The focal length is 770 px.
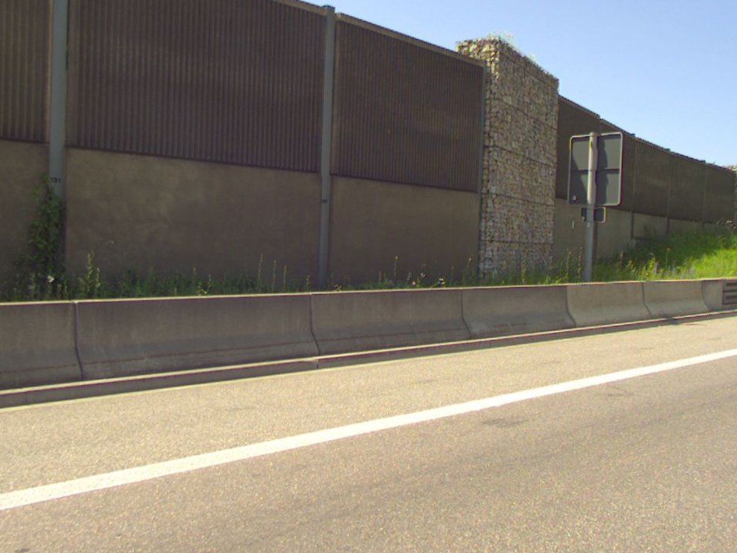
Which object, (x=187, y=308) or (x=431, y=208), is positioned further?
(x=431, y=208)

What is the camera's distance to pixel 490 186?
17.4 m

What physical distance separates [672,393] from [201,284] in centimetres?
630

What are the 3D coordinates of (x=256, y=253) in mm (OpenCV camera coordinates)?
(-1813, -361, 12377)

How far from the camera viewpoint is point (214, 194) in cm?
1167

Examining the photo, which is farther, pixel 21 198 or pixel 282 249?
pixel 282 249

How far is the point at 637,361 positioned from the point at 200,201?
21.7 ft

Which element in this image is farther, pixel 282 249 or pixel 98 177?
pixel 282 249

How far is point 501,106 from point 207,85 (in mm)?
7850

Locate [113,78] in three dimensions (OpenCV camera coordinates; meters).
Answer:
(-3.56, -2.66, 10.35)

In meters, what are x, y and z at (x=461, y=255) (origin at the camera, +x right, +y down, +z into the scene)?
(1.93, -0.43, 16.75)

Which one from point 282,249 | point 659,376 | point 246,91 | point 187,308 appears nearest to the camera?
point 187,308

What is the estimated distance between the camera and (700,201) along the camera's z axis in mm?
37412

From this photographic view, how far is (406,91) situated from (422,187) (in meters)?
1.86

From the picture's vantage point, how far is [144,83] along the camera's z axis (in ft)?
35.1

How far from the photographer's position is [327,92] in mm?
13421

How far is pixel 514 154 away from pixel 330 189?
20.2 feet

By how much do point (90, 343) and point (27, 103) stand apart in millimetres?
3385

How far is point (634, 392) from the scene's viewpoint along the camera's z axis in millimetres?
8803

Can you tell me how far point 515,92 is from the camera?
18.1 metres

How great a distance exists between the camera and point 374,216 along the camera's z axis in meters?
14.4

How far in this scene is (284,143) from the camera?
1266 centimetres

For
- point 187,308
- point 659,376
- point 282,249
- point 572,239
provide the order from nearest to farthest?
1. point 187,308
2. point 659,376
3. point 282,249
4. point 572,239
